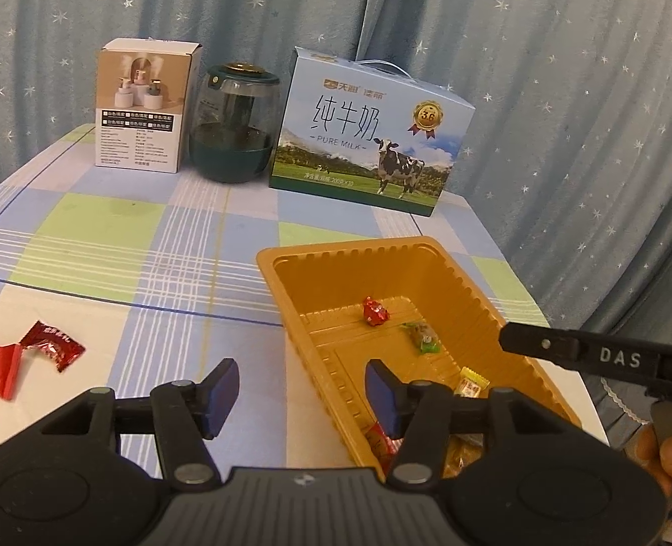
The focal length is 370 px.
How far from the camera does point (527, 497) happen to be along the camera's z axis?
0.163 feet

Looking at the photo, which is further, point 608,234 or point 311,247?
point 608,234

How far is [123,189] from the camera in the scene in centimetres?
43.7

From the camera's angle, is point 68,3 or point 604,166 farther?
point 604,166

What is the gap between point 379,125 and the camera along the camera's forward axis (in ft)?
1.65

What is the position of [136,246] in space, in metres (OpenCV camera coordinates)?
(-0.216, -0.029, 0.365)

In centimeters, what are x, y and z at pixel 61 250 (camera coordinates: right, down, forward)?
(-29.3, -2.5, 32.2)

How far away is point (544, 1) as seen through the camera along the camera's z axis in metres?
0.53

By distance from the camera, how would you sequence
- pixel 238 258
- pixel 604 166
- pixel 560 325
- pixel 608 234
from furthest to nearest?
1. pixel 560 325
2. pixel 608 234
3. pixel 604 166
4. pixel 238 258

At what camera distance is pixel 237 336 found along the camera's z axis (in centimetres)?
32.3

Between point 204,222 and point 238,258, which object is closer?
point 238,258

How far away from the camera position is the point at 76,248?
0.33 meters

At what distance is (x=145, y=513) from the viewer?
0.04m

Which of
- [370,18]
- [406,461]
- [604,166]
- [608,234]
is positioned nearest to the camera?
[406,461]

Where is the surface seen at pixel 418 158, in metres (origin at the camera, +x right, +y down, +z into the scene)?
(0.127, -0.173, 0.543)

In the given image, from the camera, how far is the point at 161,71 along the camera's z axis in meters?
0.40

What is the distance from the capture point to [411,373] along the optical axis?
1.134 feet

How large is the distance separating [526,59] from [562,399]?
2.245ft

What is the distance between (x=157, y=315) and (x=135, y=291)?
0.04 m

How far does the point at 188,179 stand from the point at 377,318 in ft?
1.10

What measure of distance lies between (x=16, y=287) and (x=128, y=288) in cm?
12.6

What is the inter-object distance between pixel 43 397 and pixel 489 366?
399 millimetres

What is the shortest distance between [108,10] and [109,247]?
0.51 metres
